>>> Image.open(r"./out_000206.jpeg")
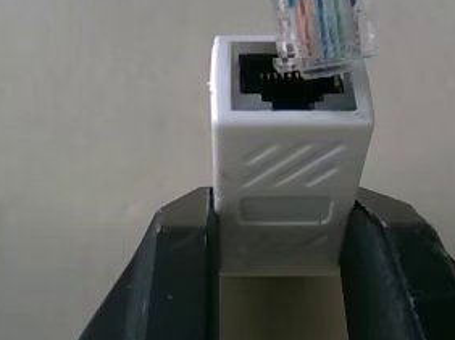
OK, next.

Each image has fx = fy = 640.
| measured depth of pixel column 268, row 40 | 3.3 inches |
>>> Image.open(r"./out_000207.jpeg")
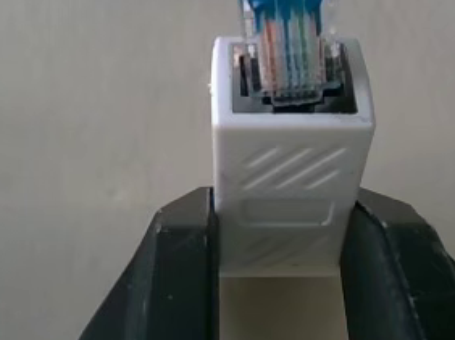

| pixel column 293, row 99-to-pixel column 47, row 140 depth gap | 1.1 inches |
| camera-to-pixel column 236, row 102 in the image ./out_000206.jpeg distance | 3.1 inches |
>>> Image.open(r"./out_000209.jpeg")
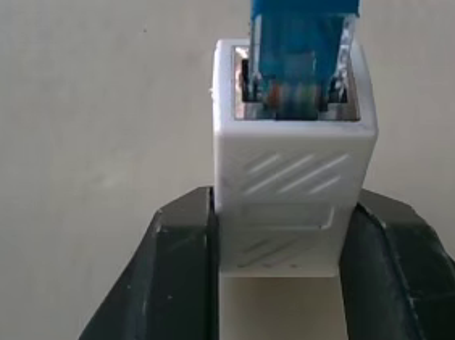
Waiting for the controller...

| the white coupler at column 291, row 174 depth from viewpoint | 3.3 inches |
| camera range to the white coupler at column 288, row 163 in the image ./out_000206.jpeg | 3.2 inches |
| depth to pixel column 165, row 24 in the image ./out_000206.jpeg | 5.1 inches |
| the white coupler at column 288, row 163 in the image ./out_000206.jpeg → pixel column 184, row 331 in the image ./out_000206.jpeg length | 1.1 inches |
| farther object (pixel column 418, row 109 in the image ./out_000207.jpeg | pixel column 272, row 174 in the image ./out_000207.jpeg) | pixel column 418, row 109 in the image ./out_000207.jpeg |
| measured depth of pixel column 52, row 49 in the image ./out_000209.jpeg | 4.4 inches |
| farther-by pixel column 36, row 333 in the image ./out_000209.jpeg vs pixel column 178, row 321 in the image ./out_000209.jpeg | 1.2 inches |
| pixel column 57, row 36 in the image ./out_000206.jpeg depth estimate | 4.9 inches |
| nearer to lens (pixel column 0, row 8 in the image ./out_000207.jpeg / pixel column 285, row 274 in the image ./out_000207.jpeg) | pixel column 285, row 274 in the image ./out_000207.jpeg |
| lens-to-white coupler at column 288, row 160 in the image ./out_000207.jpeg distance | 3.2 inches |
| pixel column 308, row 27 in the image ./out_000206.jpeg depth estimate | 2.8 inches |
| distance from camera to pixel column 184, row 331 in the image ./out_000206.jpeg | 2.5 inches |
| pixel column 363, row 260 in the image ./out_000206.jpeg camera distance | 3.3 inches |
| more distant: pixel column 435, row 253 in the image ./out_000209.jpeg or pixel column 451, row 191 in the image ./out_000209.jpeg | pixel column 451, row 191 in the image ./out_000209.jpeg |
